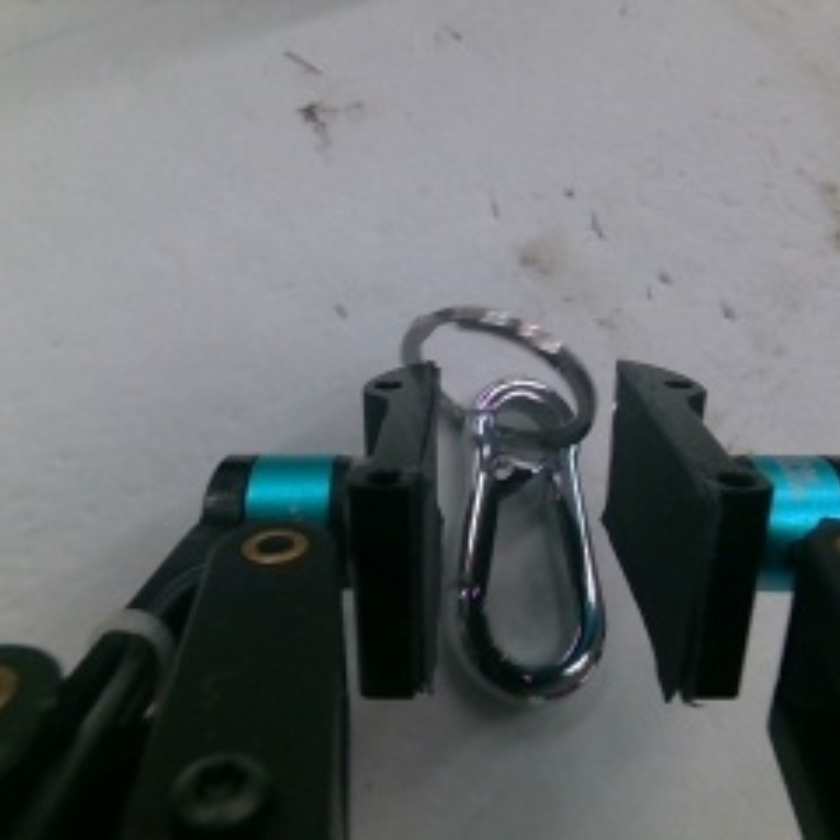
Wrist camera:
### teleop here, will the silver carabiner clip fit between the pads at 0.04 m open? (yes/no)
Yes.

### What length does the silver carabiner clip have, in meters? No need to be exact.
Around 0.05 m.

